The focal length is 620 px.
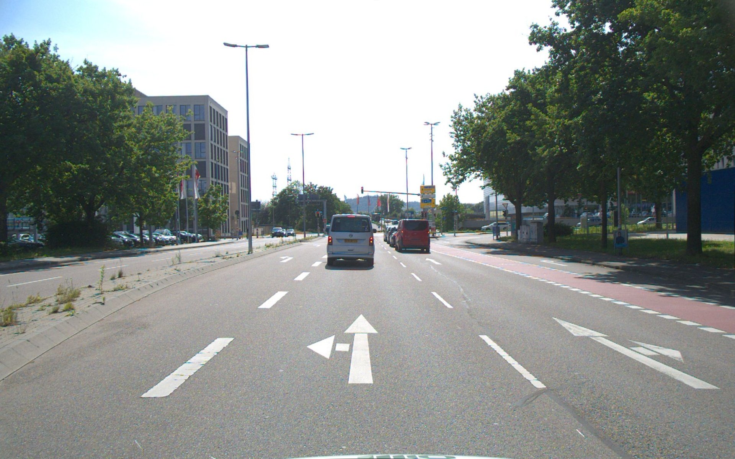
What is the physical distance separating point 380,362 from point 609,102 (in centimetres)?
2095

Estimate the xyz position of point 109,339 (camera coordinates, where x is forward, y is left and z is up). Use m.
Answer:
(8.20, 3.50, -1.43)

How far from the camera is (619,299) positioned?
526 inches

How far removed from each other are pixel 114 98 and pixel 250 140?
295 inches

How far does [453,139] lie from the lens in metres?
57.5

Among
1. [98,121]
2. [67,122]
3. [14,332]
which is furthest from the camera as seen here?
[98,121]

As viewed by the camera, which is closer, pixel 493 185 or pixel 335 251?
pixel 335 251

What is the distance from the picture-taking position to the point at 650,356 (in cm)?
746

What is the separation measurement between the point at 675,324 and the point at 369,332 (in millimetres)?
5069

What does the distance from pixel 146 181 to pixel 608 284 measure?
37790 millimetres

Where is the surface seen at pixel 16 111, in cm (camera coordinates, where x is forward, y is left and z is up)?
(2922, 1687, 517)

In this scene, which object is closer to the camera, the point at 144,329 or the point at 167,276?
the point at 144,329

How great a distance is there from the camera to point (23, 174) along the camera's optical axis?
3352 cm

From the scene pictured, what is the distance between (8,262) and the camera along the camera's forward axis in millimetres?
29001

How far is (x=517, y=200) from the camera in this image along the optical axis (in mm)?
56971

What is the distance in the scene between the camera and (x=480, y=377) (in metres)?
6.26

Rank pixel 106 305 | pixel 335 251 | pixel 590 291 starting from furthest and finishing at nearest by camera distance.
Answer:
pixel 335 251
pixel 590 291
pixel 106 305

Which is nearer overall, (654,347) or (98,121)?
(654,347)

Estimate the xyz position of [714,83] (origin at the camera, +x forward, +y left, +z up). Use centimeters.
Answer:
(1849, -1019, 406)

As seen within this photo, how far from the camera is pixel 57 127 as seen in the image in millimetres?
30126

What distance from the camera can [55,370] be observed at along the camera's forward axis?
637 cm

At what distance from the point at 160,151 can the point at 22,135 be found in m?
14.3

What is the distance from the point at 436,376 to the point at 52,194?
41.5m
